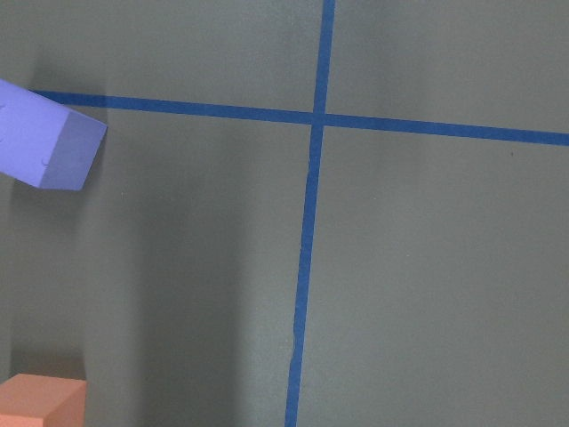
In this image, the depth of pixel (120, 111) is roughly 34.7 centimeters.
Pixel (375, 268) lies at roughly 34.8 centimeters from the camera.
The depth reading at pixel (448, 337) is 34.8 centimeters.
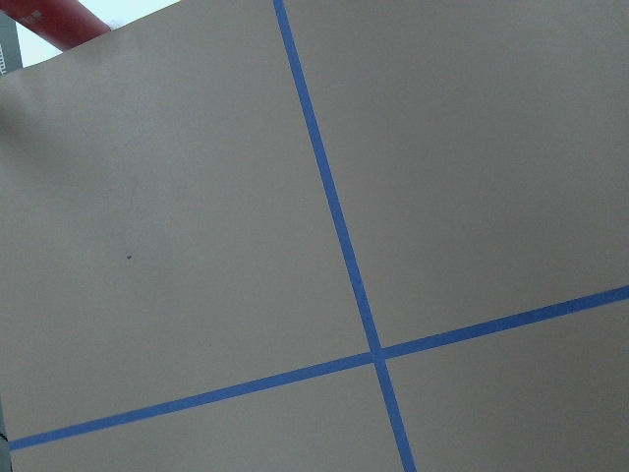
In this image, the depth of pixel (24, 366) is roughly 47.4 centimeters.
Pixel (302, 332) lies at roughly 41.6 centimeters from the camera.
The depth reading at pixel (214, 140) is 45.3 centimeters.
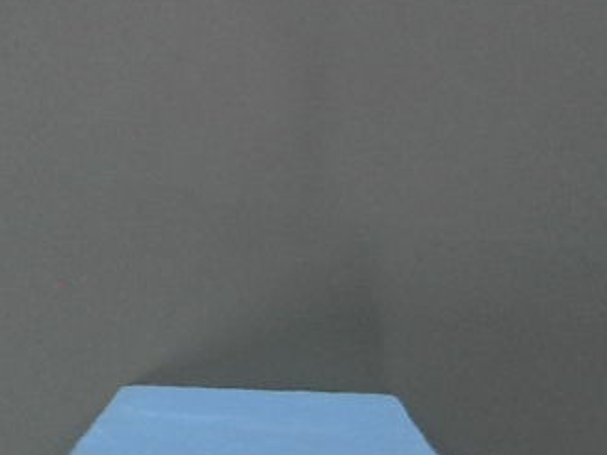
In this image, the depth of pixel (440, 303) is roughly 19.6 centimeters.
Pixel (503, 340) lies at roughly 19.7 centimeters from the camera.
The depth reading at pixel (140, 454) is 13.2 centimeters.
